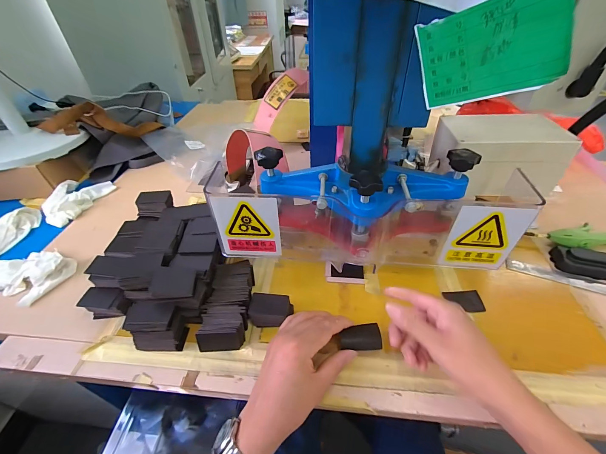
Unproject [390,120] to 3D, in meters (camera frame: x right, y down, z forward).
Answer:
(0.093, -0.113, 0.297)

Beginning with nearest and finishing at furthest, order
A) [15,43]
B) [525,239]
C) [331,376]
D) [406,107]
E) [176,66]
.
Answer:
[406,107]
[331,376]
[525,239]
[15,43]
[176,66]

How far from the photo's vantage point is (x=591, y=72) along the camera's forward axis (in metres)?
0.43

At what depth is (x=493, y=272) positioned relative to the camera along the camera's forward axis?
485 millimetres

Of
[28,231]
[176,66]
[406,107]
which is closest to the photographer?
[406,107]

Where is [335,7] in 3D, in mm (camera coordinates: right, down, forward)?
(28, -189, 240)

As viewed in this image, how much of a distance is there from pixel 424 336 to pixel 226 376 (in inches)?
10.00

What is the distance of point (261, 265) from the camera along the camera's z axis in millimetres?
499

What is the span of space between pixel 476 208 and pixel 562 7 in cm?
18.5

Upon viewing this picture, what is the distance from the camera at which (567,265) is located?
1.537ft

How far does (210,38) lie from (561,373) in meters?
1.81

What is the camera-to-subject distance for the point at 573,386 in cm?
34.8

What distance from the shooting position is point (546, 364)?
0.37 m

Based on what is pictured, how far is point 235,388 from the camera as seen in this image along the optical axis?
1.188 feet

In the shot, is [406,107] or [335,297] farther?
[335,297]

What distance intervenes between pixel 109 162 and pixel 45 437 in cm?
101.0

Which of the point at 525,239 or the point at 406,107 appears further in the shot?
the point at 525,239

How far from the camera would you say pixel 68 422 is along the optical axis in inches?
40.66

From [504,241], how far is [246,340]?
359 mm

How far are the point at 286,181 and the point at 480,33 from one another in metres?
0.24

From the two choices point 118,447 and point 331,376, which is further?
point 118,447

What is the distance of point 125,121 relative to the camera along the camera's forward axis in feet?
2.56

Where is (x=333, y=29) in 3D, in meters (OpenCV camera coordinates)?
(0.027, -0.177, 0.251)
